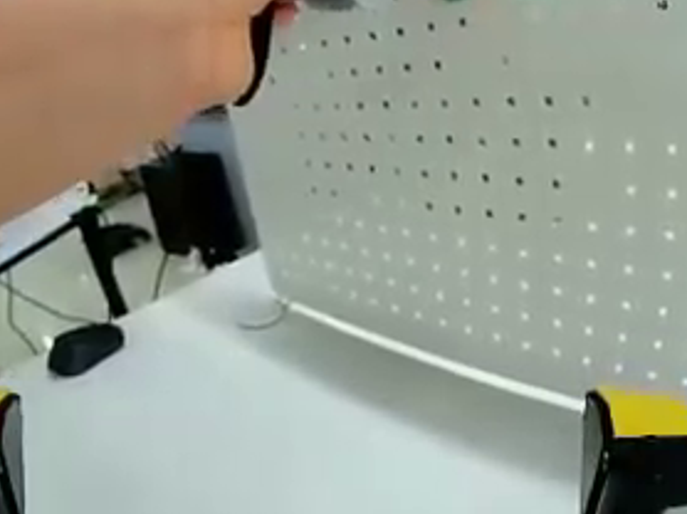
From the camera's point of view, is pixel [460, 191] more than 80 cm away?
no
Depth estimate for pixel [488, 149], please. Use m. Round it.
0.33 m
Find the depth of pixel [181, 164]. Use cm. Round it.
250 cm
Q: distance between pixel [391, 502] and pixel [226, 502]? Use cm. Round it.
12 cm
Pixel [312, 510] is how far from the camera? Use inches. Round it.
13 in
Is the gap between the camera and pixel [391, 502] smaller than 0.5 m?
yes
